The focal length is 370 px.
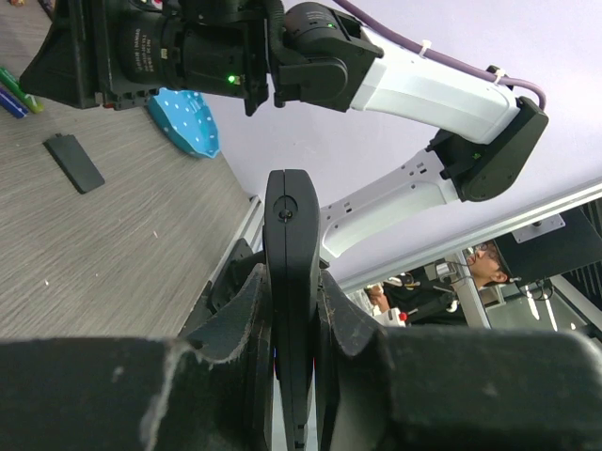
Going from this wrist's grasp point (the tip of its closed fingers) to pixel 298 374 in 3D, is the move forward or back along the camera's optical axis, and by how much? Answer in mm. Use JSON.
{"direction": "back", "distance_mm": 42}

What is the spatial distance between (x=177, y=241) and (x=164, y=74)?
0.773 ft

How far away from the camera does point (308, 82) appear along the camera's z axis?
0.28 metres

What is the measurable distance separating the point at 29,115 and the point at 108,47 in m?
0.12

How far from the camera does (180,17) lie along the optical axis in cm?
27.7

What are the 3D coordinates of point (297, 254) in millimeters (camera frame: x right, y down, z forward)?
(-1, 6, 89)

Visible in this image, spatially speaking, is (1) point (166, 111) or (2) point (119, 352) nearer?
(2) point (119, 352)

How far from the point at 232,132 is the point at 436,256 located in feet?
1.73

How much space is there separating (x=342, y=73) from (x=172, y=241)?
299mm

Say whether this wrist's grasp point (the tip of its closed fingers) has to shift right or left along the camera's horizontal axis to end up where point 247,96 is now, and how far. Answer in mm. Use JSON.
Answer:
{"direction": "left", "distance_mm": 40}

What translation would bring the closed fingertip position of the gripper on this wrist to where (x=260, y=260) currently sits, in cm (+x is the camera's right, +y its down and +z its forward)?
(-5.9, 3.1, 39.9)

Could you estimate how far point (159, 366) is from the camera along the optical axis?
3.2 cm

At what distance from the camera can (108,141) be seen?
423 mm

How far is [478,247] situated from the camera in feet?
4.85

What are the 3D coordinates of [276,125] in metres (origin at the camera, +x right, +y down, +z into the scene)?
(-0.054, -0.212, 0.767)

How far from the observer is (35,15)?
0.39m

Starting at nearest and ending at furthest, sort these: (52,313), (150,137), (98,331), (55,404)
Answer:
1. (55,404)
2. (52,313)
3. (98,331)
4. (150,137)

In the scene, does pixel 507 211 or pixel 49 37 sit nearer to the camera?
pixel 49 37

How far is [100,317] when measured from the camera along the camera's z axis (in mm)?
317

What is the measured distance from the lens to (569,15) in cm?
66.0

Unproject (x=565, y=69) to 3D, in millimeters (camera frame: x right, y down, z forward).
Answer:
(502, -302, 695)

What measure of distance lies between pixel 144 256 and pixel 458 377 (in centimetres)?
41.4

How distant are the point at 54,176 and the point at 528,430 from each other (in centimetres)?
39.1

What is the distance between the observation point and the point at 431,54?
345mm

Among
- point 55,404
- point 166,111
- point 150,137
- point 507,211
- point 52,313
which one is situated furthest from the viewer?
point 507,211

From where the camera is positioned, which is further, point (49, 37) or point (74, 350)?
point (49, 37)

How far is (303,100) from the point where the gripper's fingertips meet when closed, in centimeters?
18.6
